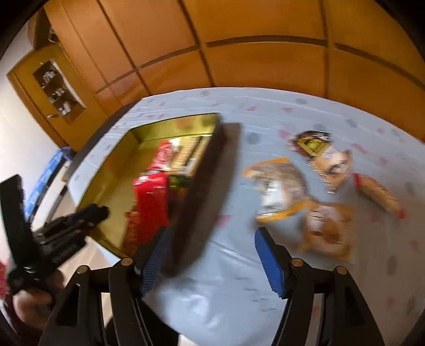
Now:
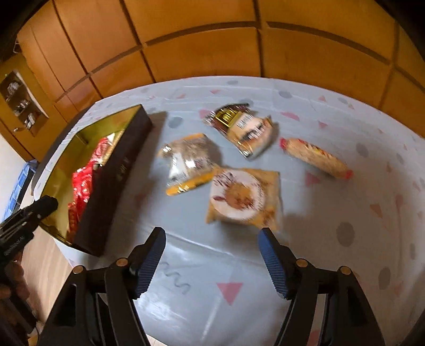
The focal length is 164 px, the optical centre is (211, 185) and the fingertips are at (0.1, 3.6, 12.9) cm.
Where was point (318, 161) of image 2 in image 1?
[383, 200]
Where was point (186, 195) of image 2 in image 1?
[273, 223]
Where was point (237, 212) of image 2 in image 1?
[329, 246]
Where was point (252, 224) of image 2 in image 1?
[335, 256]
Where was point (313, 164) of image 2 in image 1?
[378, 201]
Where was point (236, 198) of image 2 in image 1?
[329, 233]
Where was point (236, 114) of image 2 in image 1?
[321, 143]
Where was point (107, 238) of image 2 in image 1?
[180, 258]
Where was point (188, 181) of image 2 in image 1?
[283, 210]
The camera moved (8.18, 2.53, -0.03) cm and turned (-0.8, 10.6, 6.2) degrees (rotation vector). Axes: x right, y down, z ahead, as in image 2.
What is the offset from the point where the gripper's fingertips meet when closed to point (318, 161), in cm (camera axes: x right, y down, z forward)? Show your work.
Same point in image 1: (383, 200)
Lens distortion: too large to triangulate
Depth ≈ 17.7 cm
Right of the camera ≈ 13.9 cm
Down from the camera ≈ -3.1 cm
From the fingertips = (right, down, depth) - fingertips = (13.9, -3.1, 17.7) - (0.1, 3.6, 12.9) = (13.8, -6.7, 4.8) cm
Would the fingertips close on that exact spot? no
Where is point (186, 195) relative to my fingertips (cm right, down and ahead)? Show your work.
Same point in image 1: (273, 223)
Lens distortion: too large to triangulate
Depth ≈ 20.4 cm
Right of the camera = (x - centre x) * depth / focal length = (186 - 211) * 20.4 / 164 = -3.1 cm
Down from the camera = (y - centre y) * depth / focal length = (195 - 185) * 20.4 / 164 = 1.2 cm
From the fingertips = (right, down, depth) - fingertips = (-3.1, 1.2, 20.4) - (0.1, 3.6, 12.9) = (-3.2, -2.4, 7.5) cm
Would the fingertips close on that exact spot? no
